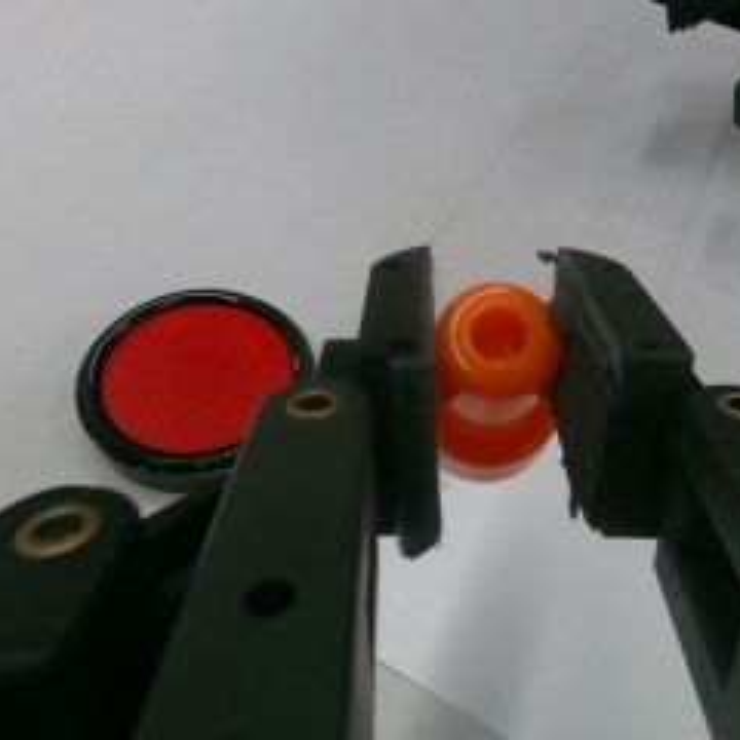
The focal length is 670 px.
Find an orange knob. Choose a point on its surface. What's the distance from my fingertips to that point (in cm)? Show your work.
Where the fingertips would meet: at (476, 341), depth ≈ 10.8 cm
Orange knob: at (497, 346), depth ≈ 10.8 cm
Forward = object depth - fingertip depth = 10.8 - 10.8 = 0.0 cm
Right of the fingertips ≈ 0.3 cm
Down from the fingertips ≈ 0.1 cm
Distance = sqrt(forward^2 + right^2 + down^2) = sqrt(0.0^2 + 0.3^2 + 0.1^2) = 0.3 cm
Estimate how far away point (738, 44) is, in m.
0.419
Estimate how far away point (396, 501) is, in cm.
8.6
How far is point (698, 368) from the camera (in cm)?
25.0
